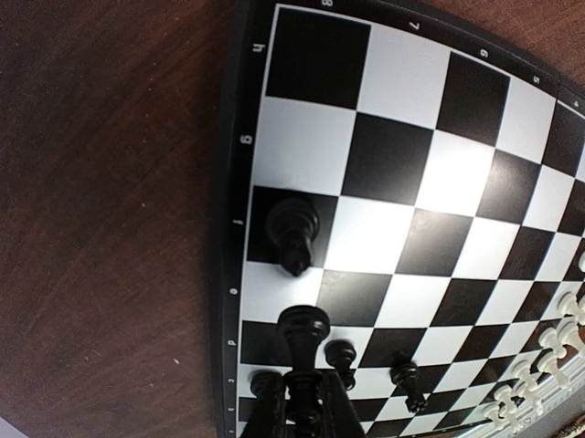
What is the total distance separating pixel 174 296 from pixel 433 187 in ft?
0.433

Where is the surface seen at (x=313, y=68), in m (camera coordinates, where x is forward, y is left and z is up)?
(0.093, -0.004, 0.053)

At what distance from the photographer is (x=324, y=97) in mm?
97

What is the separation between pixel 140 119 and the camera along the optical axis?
10.9cm

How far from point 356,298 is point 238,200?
0.067 metres

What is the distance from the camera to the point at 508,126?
4.12 inches

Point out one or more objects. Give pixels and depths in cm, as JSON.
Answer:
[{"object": "board", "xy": [430, 183], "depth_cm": 11.3}]

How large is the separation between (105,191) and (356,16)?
125 mm

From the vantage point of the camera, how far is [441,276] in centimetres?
13.3

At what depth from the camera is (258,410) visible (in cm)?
7.0

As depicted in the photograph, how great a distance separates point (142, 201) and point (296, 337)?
0.088 meters

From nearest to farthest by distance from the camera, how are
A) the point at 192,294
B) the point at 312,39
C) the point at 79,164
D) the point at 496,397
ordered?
the point at 312,39 → the point at 79,164 → the point at 192,294 → the point at 496,397

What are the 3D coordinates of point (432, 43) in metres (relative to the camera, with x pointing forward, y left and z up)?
(0.090, -0.048, 0.067)

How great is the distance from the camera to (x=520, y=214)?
0.403 ft

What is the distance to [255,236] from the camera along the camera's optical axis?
0.384 feet

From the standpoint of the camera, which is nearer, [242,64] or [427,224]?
[242,64]

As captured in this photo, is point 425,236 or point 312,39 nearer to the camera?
point 312,39

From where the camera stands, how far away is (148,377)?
0.173 meters
